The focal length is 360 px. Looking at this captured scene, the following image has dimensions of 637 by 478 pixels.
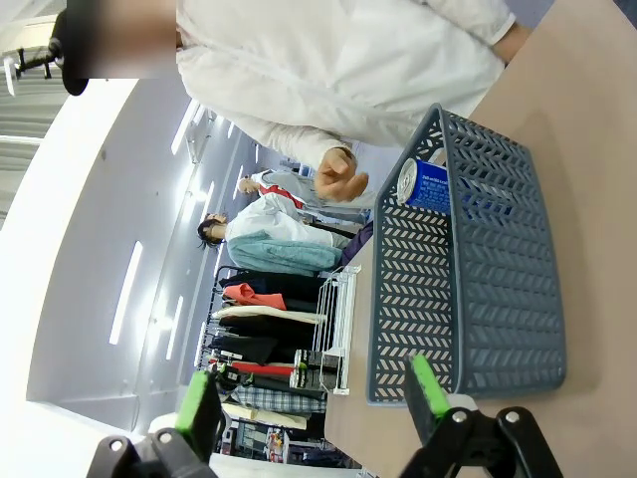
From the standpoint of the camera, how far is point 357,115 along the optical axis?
63.0 cm

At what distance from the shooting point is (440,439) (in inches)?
3.44

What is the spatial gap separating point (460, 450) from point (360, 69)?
1.955 ft

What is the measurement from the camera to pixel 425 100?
59.1cm

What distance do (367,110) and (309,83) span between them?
0.12 metres

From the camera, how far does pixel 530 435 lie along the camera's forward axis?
79 mm

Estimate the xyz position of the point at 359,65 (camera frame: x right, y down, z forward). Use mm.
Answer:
(78, -310, 552)

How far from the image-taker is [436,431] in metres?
0.09

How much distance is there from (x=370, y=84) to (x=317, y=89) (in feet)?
0.31

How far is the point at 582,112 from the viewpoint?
30.4cm

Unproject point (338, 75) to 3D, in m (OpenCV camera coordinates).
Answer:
(0.044, -0.298, 0.570)

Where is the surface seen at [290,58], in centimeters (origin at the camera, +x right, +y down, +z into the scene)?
(-3.9, -32.8, 56.2)

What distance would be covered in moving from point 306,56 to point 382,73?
133 millimetres

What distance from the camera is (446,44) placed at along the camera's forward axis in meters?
0.51

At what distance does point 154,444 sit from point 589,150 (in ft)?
1.41

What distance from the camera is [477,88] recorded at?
1.821 ft

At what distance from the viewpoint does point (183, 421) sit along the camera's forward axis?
0.10 metres
